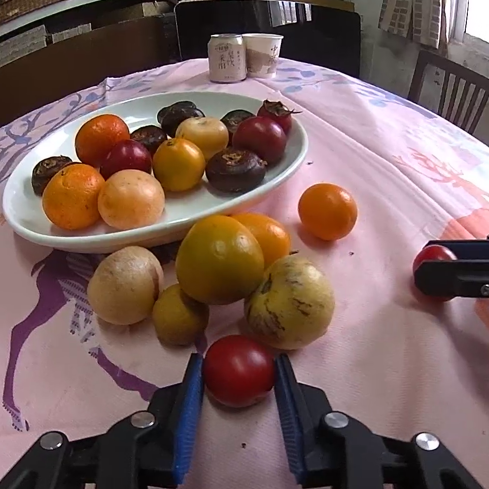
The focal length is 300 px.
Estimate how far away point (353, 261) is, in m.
0.176
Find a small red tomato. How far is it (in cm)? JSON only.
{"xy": [239, 376], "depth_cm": 10.9}
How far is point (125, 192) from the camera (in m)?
0.163
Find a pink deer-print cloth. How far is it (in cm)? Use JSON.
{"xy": [366, 127], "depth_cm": 29.6}
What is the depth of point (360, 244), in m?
0.185
